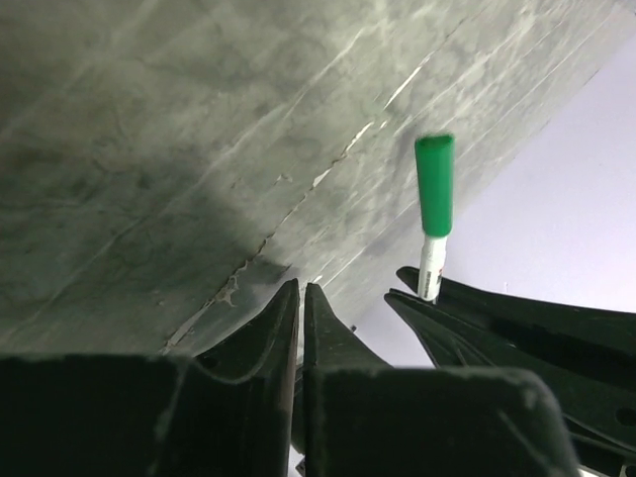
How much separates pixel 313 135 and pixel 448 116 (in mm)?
89

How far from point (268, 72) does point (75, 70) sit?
0.03 meters

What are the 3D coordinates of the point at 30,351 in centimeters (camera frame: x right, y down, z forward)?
(-4.9, 1.9, 6.7)

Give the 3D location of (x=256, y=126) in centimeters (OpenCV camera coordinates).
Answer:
(-1.0, -1.9, 6.7)

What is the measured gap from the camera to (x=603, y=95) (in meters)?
0.66

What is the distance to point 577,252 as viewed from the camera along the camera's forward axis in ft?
2.12

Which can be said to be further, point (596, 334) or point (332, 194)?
point (596, 334)

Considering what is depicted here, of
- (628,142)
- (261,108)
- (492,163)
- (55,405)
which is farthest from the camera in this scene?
(628,142)

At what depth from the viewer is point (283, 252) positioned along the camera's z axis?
125 mm

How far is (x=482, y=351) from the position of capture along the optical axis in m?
0.19

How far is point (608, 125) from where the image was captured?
0.65 metres

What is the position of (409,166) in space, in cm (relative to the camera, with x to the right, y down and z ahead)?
(3.8, -3.0, 16.4)

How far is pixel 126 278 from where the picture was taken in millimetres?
71

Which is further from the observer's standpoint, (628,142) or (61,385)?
(628,142)

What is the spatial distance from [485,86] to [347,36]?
117 mm

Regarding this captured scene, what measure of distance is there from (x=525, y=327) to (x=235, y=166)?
0.17 meters

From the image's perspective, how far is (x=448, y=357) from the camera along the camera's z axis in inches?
8.68

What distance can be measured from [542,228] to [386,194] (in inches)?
23.74

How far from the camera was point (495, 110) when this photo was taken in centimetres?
21.8

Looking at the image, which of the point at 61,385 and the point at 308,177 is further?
the point at 308,177

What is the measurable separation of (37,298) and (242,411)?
0.04m

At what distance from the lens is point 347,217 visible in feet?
0.49

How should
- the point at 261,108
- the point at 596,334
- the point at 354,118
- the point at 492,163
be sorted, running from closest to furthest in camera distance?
the point at 261,108, the point at 354,118, the point at 596,334, the point at 492,163
